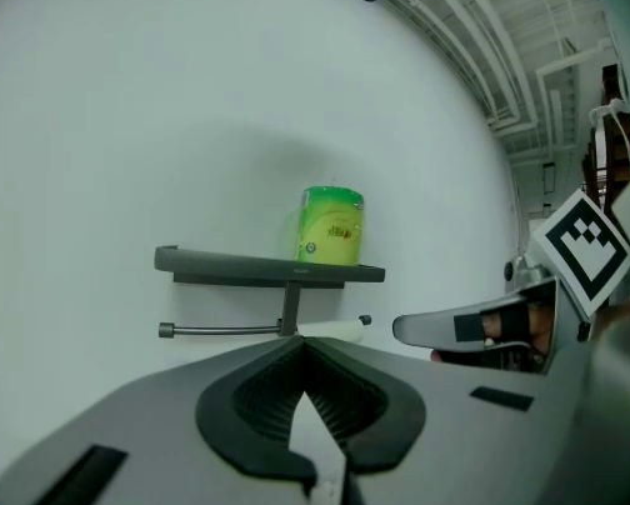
The scene depth at pixel [285, 143] is 27.8 cm.
Along the camera's viewing axis, pixel [235, 378] is 6.1 cm out.
Seen from the camera, pixel [181, 234] lies at a depth of 21.5 cm.
From the lens, pixel [188, 136] is about 20.6 cm away.
The additional distance from the camera to pixel [379, 285], beyond pixel [298, 251], is 13.1 cm.
